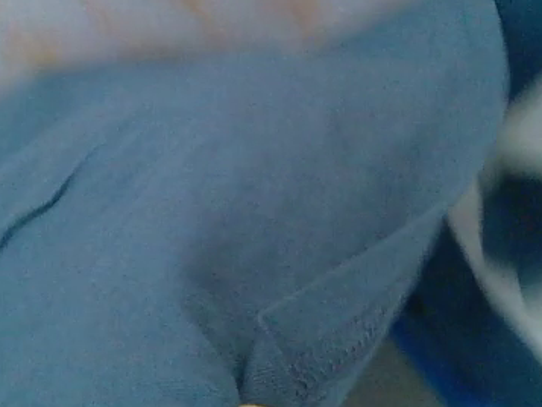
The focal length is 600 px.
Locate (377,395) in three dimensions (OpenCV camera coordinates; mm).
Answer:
(58, 105, 326)

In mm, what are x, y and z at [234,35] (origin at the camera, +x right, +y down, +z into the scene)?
(-31, -142, 504)

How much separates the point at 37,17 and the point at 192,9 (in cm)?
12.5

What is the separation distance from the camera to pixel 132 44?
1.641 feet

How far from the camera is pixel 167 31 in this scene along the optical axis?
1.617 feet

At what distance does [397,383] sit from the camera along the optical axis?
1.066 ft

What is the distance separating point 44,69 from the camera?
51.0 centimetres

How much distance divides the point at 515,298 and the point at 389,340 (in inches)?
3.30

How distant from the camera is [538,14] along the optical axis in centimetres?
33.6

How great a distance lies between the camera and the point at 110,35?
19.32 inches

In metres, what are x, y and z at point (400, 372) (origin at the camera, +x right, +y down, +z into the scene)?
(0.070, 0.093, 0.328)

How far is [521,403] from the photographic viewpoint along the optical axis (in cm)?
26.9

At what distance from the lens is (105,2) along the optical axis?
0.47 metres

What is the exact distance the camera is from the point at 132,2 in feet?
1.54
